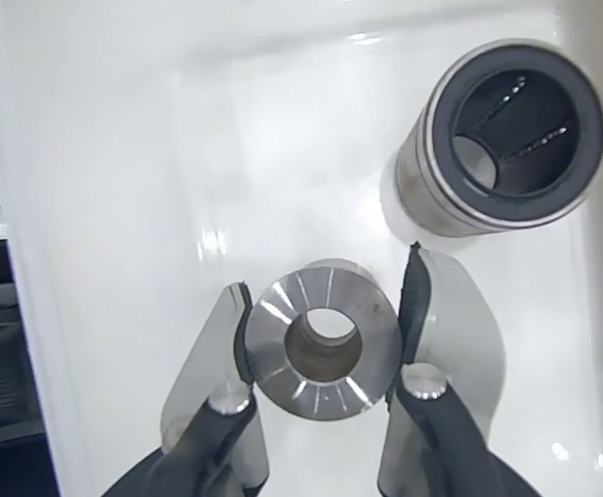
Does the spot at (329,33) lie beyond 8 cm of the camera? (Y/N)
Y
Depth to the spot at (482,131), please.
16.4 cm
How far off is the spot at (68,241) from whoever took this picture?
12.5 cm
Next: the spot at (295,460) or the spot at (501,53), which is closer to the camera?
the spot at (501,53)
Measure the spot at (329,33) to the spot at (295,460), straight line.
18.8 cm
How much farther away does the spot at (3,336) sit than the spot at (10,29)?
43.3 cm
